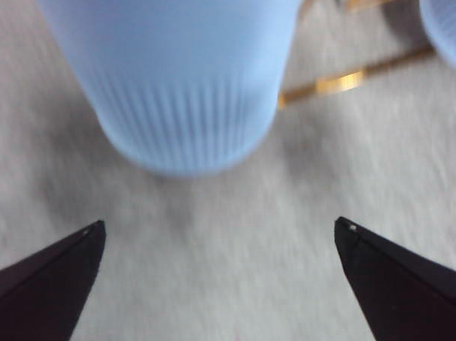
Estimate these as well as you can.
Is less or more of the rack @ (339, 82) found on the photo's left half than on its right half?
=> Less
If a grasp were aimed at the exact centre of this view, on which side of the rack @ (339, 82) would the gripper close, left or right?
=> Left
